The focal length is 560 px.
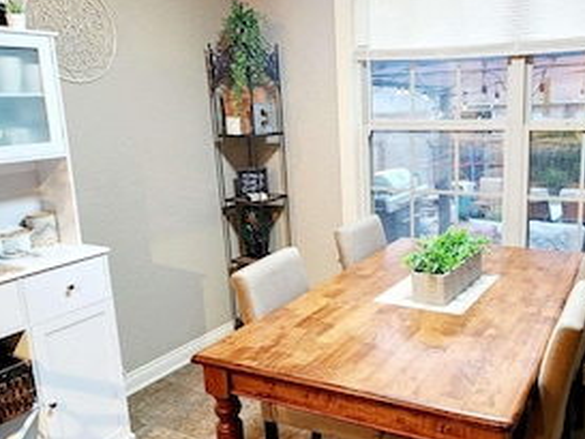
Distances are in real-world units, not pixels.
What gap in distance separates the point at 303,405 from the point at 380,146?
2115mm

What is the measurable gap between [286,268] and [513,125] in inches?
58.3

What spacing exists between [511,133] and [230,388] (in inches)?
78.7

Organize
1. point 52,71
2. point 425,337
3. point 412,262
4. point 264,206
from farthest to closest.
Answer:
point 264,206, point 52,71, point 412,262, point 425,337

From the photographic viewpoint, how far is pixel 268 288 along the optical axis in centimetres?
211

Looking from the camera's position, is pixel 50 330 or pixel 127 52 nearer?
pixel 50 330

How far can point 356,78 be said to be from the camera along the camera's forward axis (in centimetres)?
322

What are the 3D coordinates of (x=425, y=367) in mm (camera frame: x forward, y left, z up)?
(1474, -371, -403)

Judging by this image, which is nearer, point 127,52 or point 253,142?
point 127,52

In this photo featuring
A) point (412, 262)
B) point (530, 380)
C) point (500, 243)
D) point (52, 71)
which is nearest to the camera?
point (530, 380)

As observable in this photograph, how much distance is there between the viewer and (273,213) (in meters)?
3.71

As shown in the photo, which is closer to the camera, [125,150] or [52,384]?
[52,384]

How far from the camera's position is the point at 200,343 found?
3.56 m

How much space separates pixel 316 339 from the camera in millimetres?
1716

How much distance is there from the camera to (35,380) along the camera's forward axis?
224cm

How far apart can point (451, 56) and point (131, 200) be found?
186 centimetres

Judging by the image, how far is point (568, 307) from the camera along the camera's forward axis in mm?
1466

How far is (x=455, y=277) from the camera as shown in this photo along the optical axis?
1.95m

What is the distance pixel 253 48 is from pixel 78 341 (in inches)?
74.1

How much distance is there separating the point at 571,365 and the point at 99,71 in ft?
8.18

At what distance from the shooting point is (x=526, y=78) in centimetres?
272

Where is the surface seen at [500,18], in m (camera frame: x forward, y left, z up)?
(2.71, -1.07, 1.03)

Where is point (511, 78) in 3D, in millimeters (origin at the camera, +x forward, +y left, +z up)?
(2756, -1150, 735)
